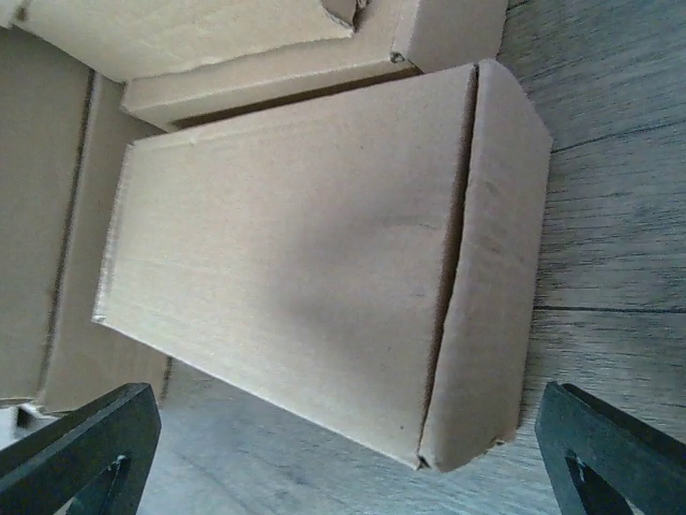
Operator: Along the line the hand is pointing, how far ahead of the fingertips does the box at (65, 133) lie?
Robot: 14.5 centimetres
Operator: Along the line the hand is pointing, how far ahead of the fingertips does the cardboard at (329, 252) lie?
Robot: 2.9 centimetres
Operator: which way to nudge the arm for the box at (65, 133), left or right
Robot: Left
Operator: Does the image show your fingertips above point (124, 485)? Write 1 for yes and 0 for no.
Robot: 1
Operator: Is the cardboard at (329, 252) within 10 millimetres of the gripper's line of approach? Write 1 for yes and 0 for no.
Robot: 0
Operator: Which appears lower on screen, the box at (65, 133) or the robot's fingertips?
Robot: The robot's fingertips
